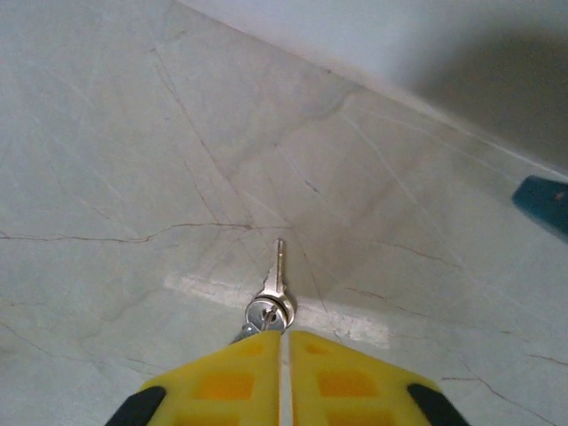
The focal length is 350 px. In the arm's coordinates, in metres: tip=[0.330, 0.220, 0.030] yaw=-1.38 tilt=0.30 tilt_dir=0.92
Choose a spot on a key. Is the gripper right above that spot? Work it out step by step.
Key: at (276, 294)
Going straight down, the gripper lands at: (296, 311)
Error right in the image ≈ -0.006 m
Error up in the image ≈ 0.005 m
Image right, in the arm's axes = (cos(yaw), sin(yaw)) = (cos(-1.38), sin(-1.38)) = (0.190, -0.982)
Image up, in the arm's axes = (-sin(yaw), cos(yaw)) = (0.982, 0.190)
Move = error right · image right + error up · image up = -0.006 · (0.190, -0.982) + 0.005 · (0.982, 0.190) = (0.004, 0.007) m
Goal = tip + move = (0.330, 0.220) + (0.004, 0.007) = (0.334, 0.227) m
Length of the move = √(0.004² + 0.007²) = 0.008 m
Lined up (within 0.02 m)? 0.008 < 0.02, so yes
